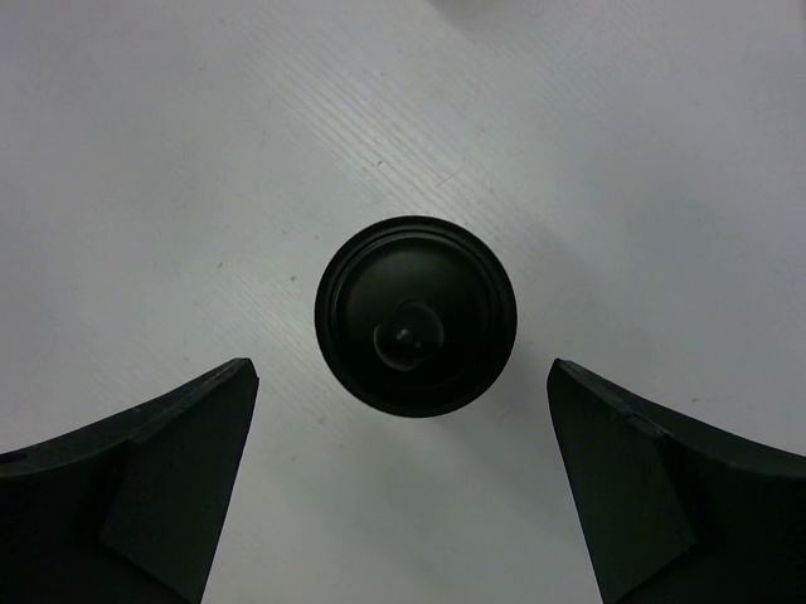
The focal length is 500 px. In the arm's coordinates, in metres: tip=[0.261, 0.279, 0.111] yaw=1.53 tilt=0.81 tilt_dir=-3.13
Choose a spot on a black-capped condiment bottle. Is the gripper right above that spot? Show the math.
Black-capped condiment bottle: at (416, 316)
Where the gripper would land: (398, 369)
Offset right in the image: about 0.007 m
Offset up in the image: about 0.019 m
Image right, in the arm's axes = (cos(yaw), sin(yaw)) = (cos(1.53), sin(1.53)) = (0.041, 0.999)
Image up, in the arm's axes = (-sin(yaw), cos(yaw)) = (-0.999, 0.041)
Move = offset right * image right + offset up * image up = 0.007 * (0.041, 0.999) + 0.019 * (-0.999, 0.041) = (-0.019, 0.008) m
Goal = tip + move = (0.261, 0.279) + (-0.019, 0.008) = (0.242, 0.287) m
Length of the move = sqrt((-0.019)^2 + 0.008^2) = 0.021 m
Lined up (within 0.02 m)? 0.021 >= 0.02, so no
